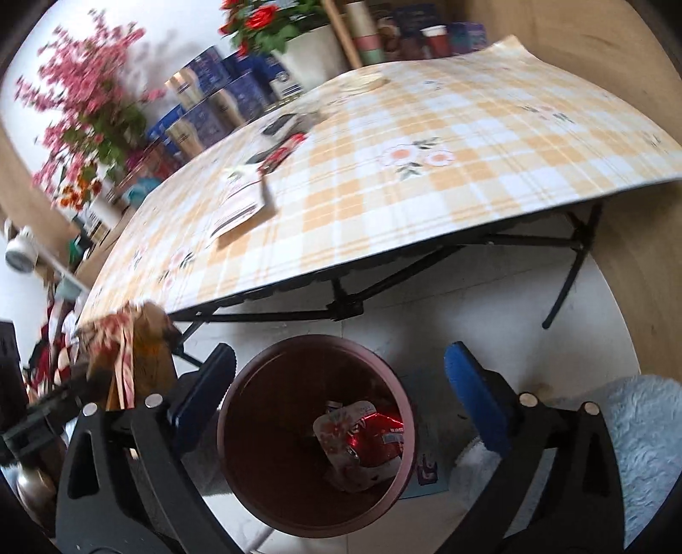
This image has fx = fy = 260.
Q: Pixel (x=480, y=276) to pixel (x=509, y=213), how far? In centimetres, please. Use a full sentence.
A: Between pixel (x=480, y=276) and pixel (x=509, y=213), the distance is 57.5 centimetres.
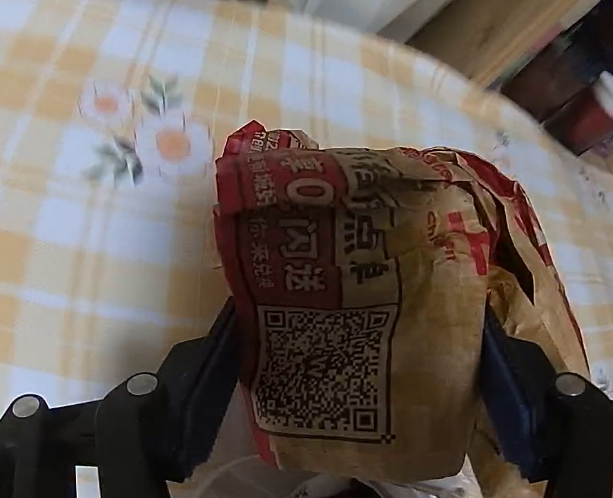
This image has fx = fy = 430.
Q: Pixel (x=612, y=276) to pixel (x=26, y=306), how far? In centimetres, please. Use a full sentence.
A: Between pixel (x=612, y=276) and pixel (x=26, y=306), the distance is 45.9 centimetres.
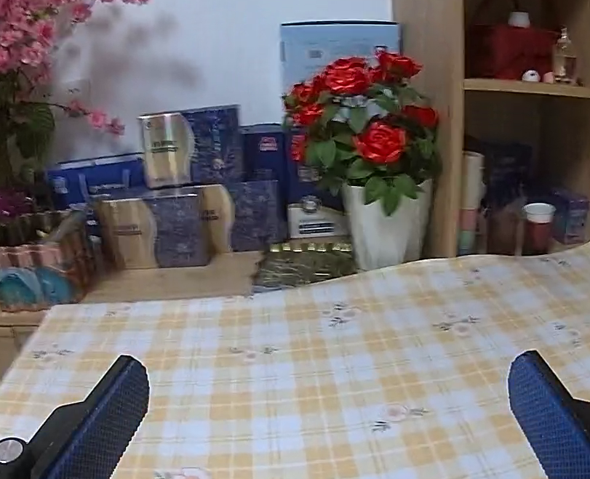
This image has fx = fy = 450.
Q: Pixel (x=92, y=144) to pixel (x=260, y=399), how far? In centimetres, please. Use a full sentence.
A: Between pixel (x=92, y=144) and pixel (x=260, y=399), the distance is 84.7 centimetres.
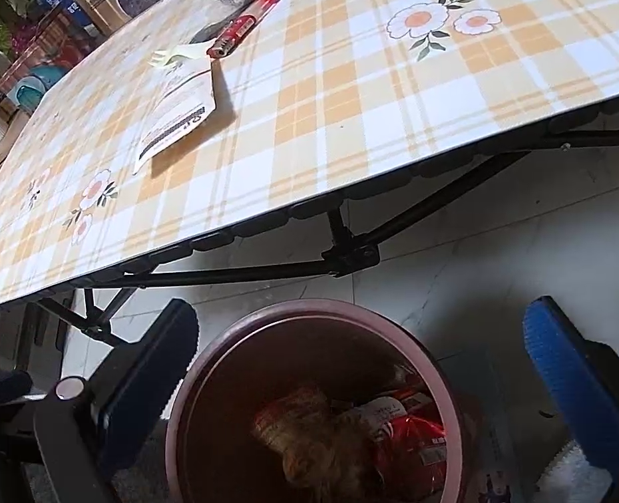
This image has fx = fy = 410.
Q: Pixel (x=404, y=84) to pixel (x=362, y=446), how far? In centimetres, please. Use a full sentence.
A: Between pixel (x=404, y=84) and pixel (x=362, y=446), the distance is 32.6 centimetres.
